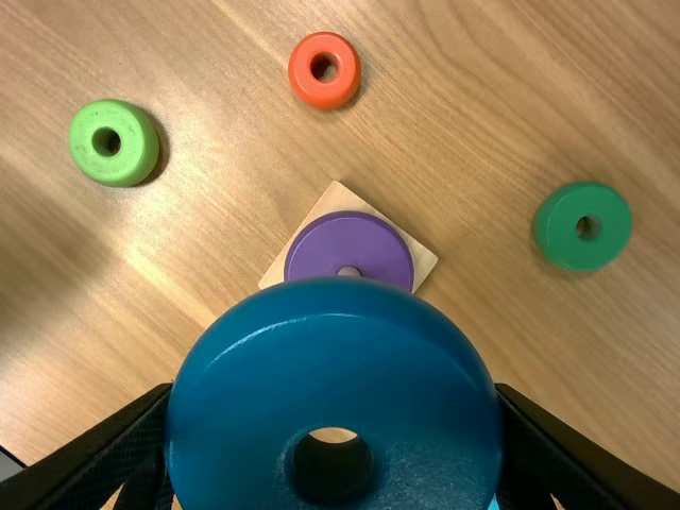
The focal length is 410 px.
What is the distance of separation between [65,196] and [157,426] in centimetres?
26.2

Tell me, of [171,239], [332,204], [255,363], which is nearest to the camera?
[255,363]

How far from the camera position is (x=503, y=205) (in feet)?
0.90

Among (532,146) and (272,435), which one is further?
(532,146)

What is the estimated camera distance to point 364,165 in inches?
10.61

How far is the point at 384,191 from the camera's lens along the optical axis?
272 millimetres

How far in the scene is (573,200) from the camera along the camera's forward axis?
0.25 meters

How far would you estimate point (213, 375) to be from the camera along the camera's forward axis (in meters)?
0.07

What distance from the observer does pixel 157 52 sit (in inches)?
10.19

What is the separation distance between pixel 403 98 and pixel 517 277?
0.468 ft

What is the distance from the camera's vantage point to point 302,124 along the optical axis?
266 millimetres

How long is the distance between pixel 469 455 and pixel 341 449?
28mm

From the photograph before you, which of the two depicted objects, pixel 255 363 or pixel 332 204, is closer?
pixel 255 363

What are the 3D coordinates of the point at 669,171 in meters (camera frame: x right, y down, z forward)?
(0.221, -0.056, 0.268)

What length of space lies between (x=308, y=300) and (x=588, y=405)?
12.17 inches

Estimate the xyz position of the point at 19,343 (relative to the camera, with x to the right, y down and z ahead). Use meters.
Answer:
(-0.224, 0.062, 0.291)

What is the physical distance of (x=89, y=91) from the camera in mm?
263

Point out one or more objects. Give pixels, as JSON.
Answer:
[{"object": "peg", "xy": [349, 273]}, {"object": "dark blue ring", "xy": [335, 388]}]
